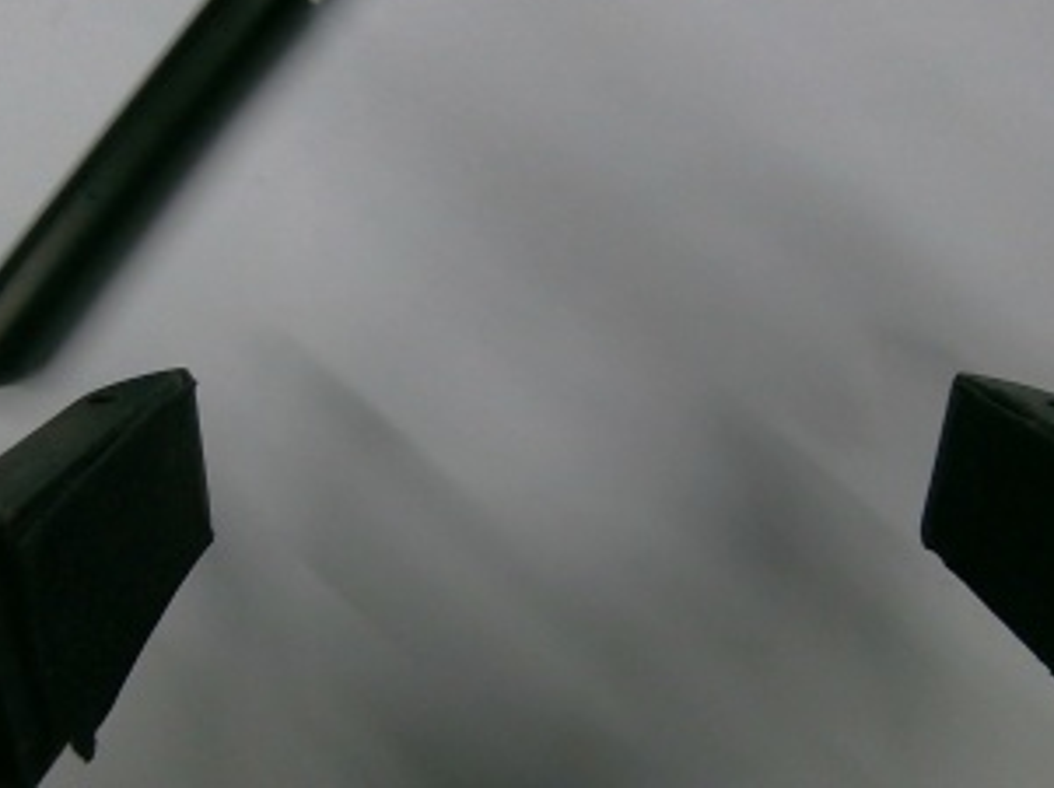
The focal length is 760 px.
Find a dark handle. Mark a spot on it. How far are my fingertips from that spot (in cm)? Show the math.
Where the fingertips would meet: at (555, 411), depth ≈ 11.2 cm
Dark handle: at (8, 330), depth ≈ 10.6 cm
Forward = object depth − fingertip depth = 10.6 − 11.2 = -0.6 cm
Right of the fingertips ≈ -7.7 cm
Down from the fingertips ≈ -1.2 cm
Distance = √(forward² + right² + down²) = √((-0.6)² + (-7.7)² + (-1.2)²) = 7.8 cm
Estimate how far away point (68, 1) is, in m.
0.12
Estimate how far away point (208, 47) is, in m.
0.11
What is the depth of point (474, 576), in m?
0.12
